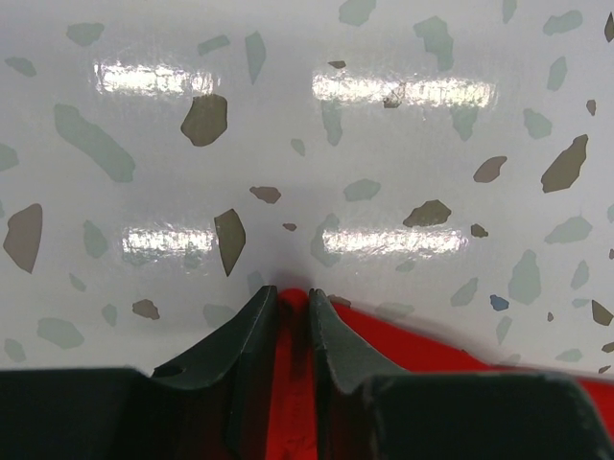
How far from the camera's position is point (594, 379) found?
188 millimetres

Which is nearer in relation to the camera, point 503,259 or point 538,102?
point 538,102

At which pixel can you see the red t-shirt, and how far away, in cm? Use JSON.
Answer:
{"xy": [292, 383], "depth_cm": 15.3}

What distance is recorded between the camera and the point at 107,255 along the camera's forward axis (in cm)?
14.1

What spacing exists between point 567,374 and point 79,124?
0.24 meters

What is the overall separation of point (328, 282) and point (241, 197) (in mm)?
49

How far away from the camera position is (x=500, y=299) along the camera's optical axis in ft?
0.54

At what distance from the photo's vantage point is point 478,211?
0.493 feet

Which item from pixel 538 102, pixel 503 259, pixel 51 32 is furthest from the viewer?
pixel 503 259

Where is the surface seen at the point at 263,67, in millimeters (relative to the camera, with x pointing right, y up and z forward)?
(-17, 56, 125)

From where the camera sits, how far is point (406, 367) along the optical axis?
0.16m

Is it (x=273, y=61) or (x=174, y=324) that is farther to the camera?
(x=174, y=324)

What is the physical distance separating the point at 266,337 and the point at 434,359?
0.318 feet

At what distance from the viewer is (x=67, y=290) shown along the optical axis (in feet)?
0.47

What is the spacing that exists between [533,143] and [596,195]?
0.127 ft

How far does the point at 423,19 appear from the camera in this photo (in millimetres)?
125

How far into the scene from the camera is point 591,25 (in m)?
0.13

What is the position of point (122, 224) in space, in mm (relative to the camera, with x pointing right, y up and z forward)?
(-71, 3, 138)
